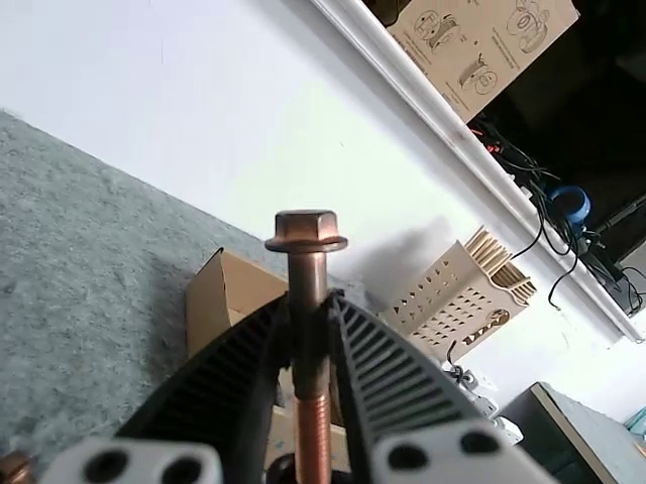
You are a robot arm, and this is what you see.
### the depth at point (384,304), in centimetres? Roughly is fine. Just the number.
73

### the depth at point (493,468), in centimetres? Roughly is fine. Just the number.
7

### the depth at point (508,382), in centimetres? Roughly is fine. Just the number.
109

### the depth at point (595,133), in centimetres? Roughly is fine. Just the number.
91

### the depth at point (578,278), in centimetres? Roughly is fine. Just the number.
87

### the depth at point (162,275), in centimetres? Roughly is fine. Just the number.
36

